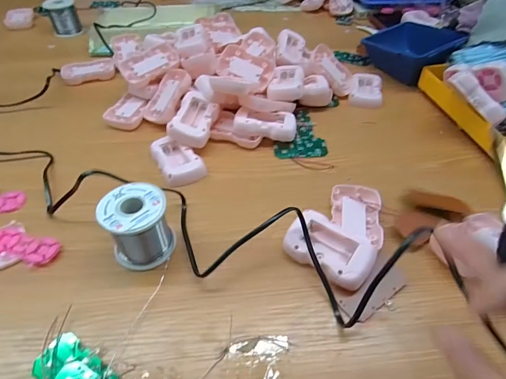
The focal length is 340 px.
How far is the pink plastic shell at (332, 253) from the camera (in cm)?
33.6
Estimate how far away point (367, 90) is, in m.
0.544
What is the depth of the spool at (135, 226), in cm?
33.7
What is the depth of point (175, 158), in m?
0.430
